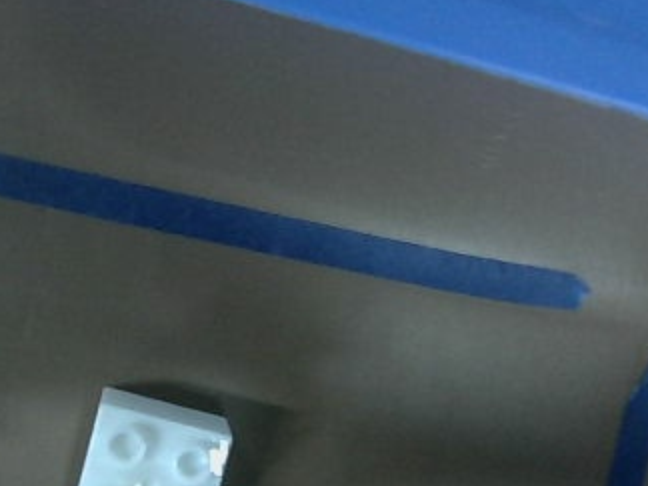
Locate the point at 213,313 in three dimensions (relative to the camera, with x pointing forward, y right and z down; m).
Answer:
(0.224, -0.027, 0.017)

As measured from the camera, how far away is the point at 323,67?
227 millimetres

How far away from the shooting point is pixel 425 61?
0.760 feet

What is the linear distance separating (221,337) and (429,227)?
58 millimetres

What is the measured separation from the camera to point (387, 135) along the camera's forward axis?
0.230 m

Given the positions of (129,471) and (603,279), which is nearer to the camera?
(129,471)

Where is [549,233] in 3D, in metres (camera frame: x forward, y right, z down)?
(0.239, 0.056, -0.002)

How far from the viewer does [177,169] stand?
0.221 m

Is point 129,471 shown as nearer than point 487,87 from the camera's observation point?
Yes

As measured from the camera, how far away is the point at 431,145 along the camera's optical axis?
0.232 metres

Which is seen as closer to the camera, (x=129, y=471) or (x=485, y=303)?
(x=129, y=471)

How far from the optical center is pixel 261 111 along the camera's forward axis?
22.4cm

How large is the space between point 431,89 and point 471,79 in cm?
1.0

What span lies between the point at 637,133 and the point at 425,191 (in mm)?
55

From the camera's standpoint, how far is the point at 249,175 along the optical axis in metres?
0.224

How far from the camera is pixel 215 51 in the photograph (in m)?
0.222

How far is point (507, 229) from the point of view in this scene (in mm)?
237

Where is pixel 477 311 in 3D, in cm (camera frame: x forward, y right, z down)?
(23.6, 3.8, 1.7)

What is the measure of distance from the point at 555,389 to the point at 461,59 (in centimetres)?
9.1

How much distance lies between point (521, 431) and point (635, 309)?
0.138ft

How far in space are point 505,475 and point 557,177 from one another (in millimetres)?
76
